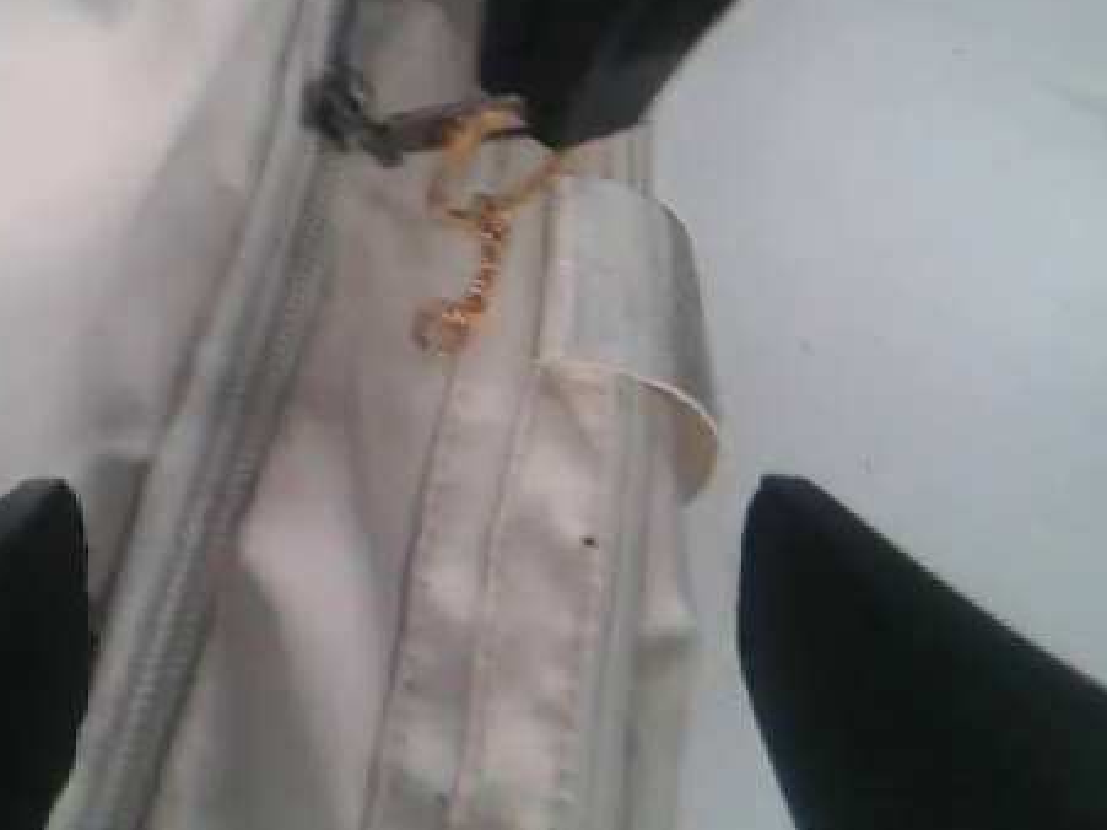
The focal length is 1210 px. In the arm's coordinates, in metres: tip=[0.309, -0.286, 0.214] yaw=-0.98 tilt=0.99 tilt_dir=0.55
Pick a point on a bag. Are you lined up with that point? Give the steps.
Bag: pixel (13, 99)
Going straight down, the gripper lands at: (379, 731)
Error right in the image ~ -0.073 m
Error up in the image ~ 0.116 m
Image right, in the arm's axes = (cos(yaw), sin(yaw)) = (cos(-0.98), sin(-0.98)) = (0.557, -0.830)
Image up, in the arm's axes = (-sin(yaw), cos(yaw)) = (0.830, 0.557)
Move = error right * image right + error up * image up = -0.073 * (0.557, -0.830) + 0.116 * (0.830, 0.557) = (0.056, 0.125) m
Target = tip + move = (0.309, -0.286) + (0.056, 0.125) = (0.365, -0.161) m
Distance to move = sqrt(0.056**2 + 0.125**2) = 0.137 m
Lined up (within 0.02 m)? 0.137 >= 0.02, so no
